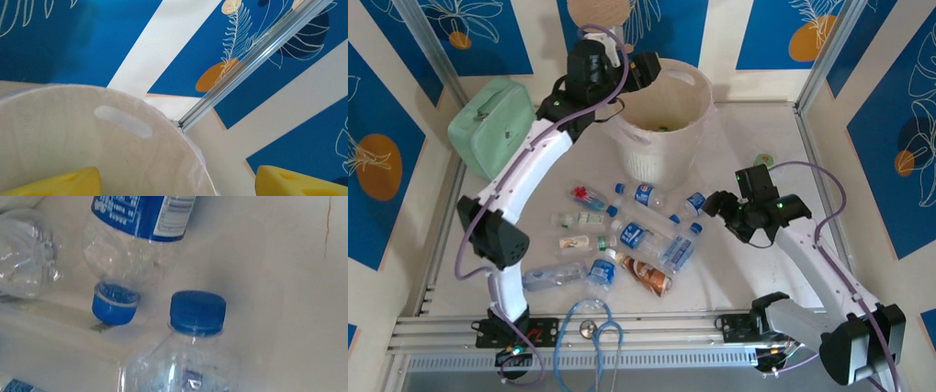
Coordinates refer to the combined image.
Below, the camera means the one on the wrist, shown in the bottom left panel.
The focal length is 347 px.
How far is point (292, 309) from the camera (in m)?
0.206
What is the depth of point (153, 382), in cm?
21.1
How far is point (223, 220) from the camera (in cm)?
21.3
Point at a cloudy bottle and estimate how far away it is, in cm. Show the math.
Location: (42, 355)
Edges: (48, 391), (65, 307)
Apparent size = sqrt((65 - 48)^2 + (391 - 307)^2) = 86 px
Physical size: about 6.4 cm
Distance = focal length * physical size / apparent size = 347 * 6.4 / 86 = 25.8 cm
